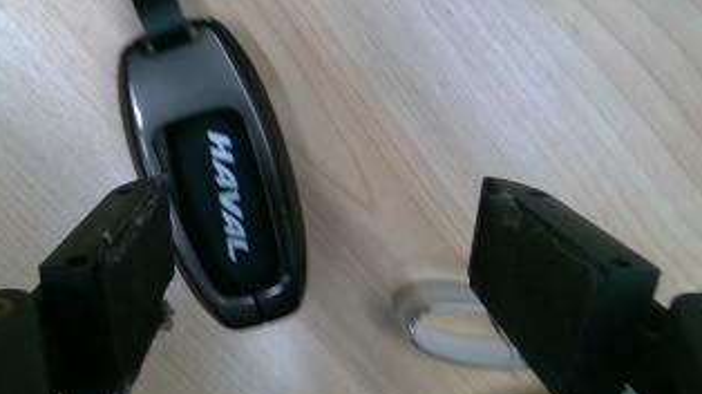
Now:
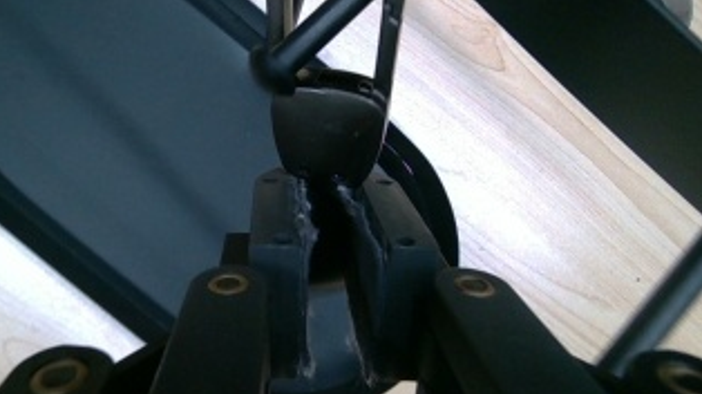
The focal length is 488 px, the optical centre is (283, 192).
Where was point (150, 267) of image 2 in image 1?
out of view
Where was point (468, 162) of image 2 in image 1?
out of view
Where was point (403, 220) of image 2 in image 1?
on the gripper
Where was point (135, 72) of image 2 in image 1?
out of view
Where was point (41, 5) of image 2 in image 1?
out of view
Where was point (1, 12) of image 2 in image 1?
out of view
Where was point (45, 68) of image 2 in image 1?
out of view
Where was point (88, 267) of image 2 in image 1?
out of view
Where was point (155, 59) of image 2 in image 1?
out of view
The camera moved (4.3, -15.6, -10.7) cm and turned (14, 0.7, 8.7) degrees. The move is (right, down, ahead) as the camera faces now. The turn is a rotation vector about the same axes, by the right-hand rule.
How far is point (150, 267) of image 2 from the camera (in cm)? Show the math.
Same point in image 1: out of view, so can't triangulate
Estimated depth ≈ 25.3 cm
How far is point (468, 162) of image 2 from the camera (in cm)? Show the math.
Same point in image 1: out of view, so can't triangulate
Estimated depth ≈ 26.9 cm
